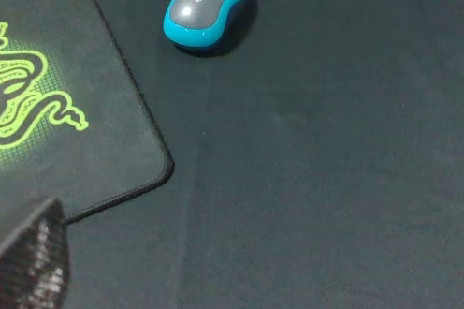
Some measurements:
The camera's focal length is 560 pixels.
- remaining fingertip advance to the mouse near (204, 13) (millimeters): 374
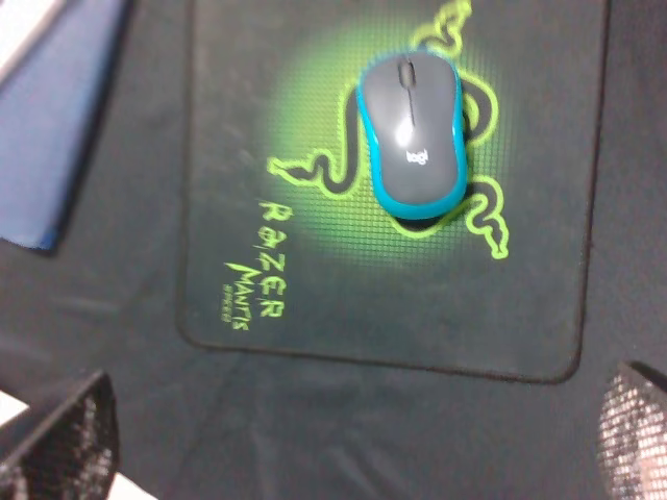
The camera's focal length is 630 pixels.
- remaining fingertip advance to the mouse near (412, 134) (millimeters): 251
